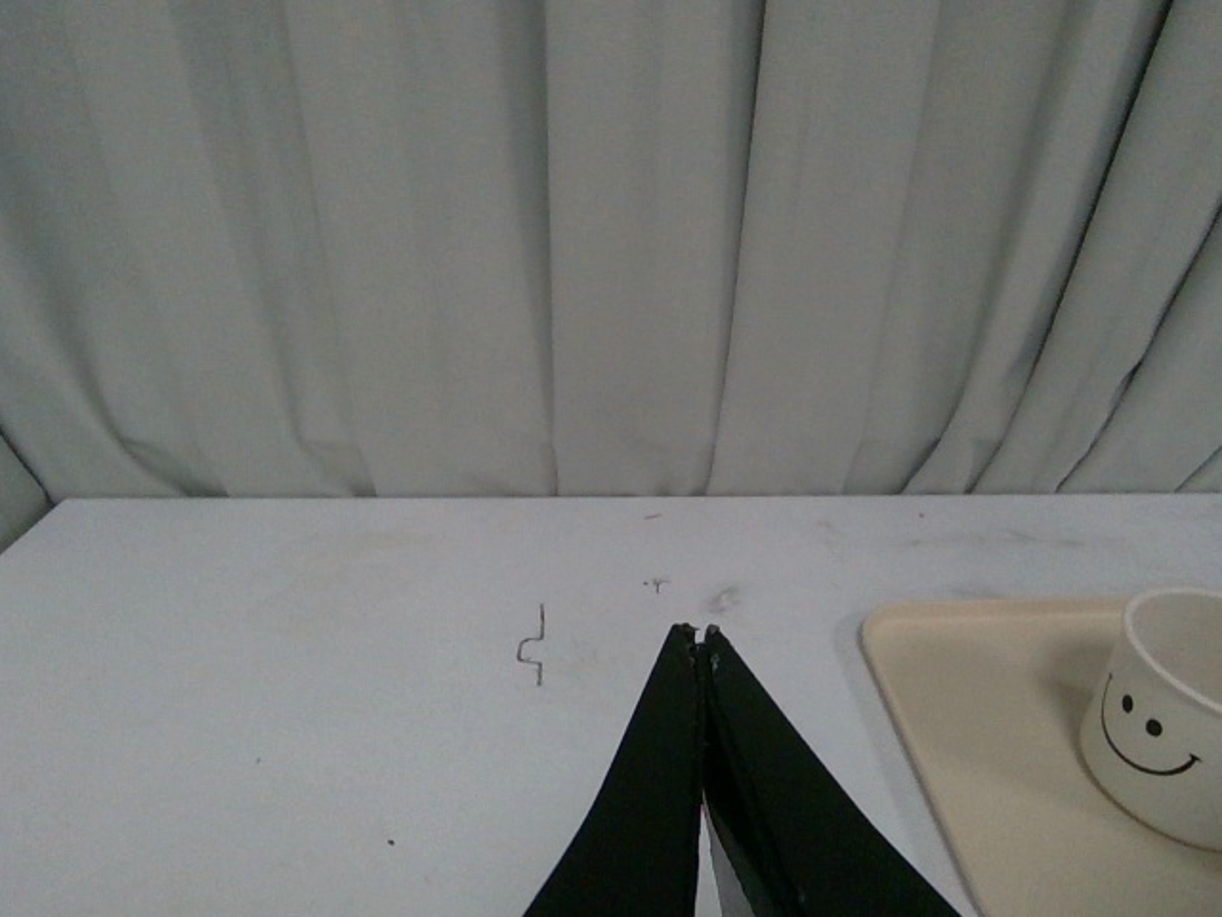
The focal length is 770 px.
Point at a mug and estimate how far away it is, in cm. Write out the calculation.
Location: (1159, 715)
Opposite edges: (1151, 593), (1151, 826)
Span in pixels = 826 − 593 = 233 px
Physical span ≈ 10.7 cm
Depth = focal length × physical span ÷ span in pixels = 770 × 10.7 ÷ 233 = 35.4 cm
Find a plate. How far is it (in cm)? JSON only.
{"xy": [972, 726], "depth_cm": 41.1}
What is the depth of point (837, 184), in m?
0.454
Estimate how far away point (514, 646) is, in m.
0.465
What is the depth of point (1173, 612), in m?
0.378
